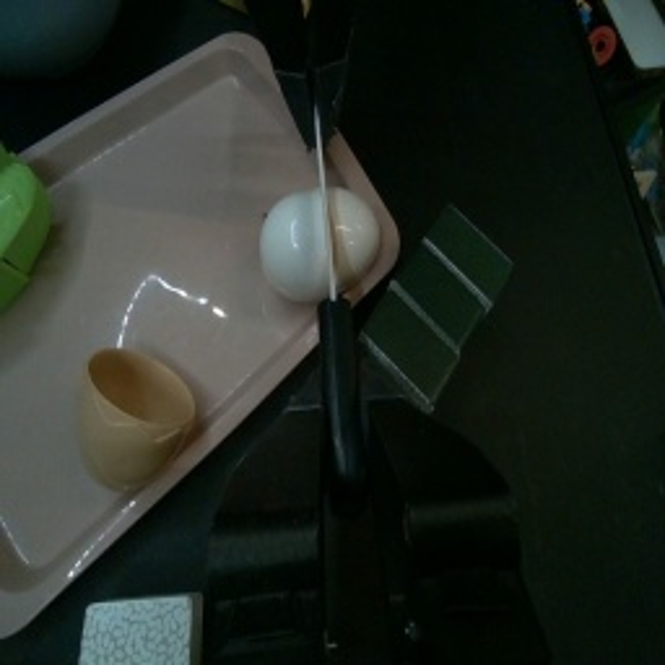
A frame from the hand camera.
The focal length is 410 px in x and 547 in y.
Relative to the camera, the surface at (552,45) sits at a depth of 27.5 cm.
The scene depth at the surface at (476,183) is 24.0 cm.
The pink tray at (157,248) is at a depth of 20.8 cm.
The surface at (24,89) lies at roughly 22.6 cm from the camera.
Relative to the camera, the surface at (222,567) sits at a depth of 7.1 cm.
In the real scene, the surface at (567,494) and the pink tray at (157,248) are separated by 22.5 cm, point to point.
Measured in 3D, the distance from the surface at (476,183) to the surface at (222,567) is 22.1 cm.
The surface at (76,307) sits 19.7 cm from the camera.
